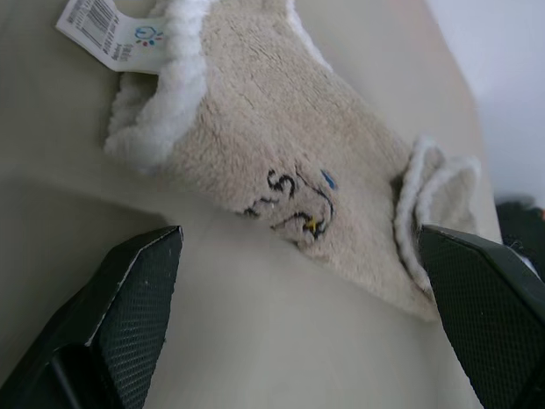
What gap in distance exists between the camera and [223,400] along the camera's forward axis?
0.101 m

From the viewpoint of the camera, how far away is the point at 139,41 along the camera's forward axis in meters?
0.098

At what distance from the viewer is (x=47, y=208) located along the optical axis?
7.8cm

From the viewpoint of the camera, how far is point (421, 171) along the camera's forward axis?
215 mm

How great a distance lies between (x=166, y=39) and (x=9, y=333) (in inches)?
3.21

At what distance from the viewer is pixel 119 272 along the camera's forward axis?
0.066 meters

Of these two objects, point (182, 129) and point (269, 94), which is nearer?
point (182, 129)

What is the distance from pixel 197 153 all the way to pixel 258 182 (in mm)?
21

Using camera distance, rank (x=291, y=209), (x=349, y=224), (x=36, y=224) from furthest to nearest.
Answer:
1. (x=349, y=224)
2. (x=291, y=209)
3. (x=36, y=224)

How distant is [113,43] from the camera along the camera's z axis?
0.315ft

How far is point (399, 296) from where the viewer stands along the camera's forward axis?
193 millimetres

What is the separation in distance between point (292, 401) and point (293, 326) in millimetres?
26

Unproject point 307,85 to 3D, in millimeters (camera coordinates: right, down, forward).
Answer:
(16, -53, 156)

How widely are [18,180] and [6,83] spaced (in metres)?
0.023

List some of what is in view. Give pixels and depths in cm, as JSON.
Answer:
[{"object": "white label", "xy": [107, 30], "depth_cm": 9.6}]

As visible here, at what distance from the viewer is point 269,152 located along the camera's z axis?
0.346 feet

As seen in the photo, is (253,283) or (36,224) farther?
(253,283)

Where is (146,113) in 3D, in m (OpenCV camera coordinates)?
(-0.031, -0.022, 0.084)
